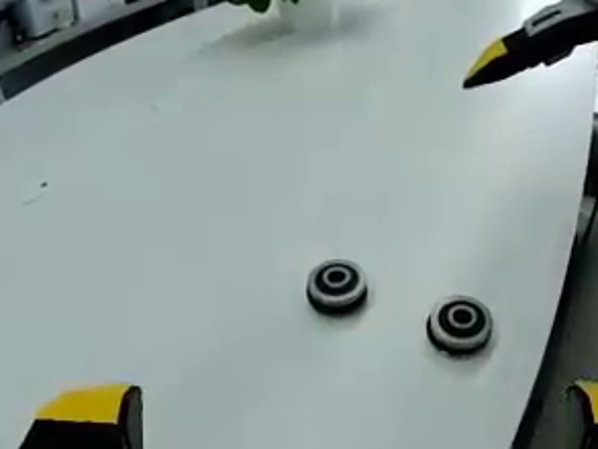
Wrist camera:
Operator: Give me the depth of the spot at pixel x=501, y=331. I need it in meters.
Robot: around 0.268 metres
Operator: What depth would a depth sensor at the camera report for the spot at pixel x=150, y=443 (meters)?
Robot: around 0.243 metres
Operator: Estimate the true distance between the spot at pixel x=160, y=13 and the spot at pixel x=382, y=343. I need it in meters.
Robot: around 2.977 metres
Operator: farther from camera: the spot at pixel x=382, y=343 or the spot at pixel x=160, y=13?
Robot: the spot at pixel x=160, y=13
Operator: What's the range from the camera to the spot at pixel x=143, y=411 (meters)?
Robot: around 0.261 metres
